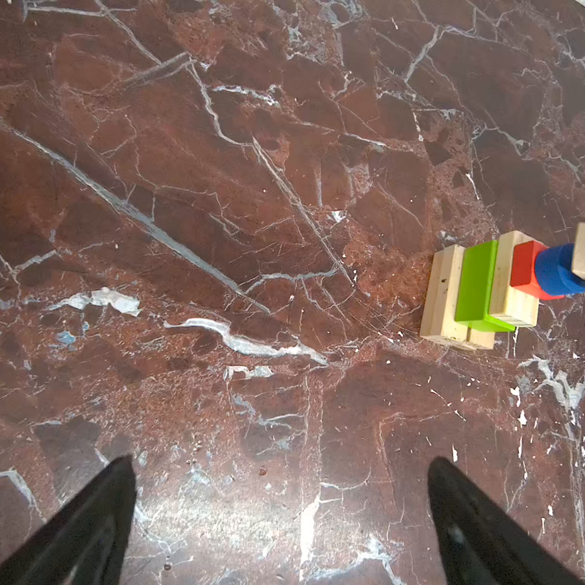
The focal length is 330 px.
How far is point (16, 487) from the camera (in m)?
0.201
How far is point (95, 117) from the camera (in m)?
0.240
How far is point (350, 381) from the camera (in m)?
0.269
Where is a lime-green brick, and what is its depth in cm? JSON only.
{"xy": [473, 301], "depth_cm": 25.5}
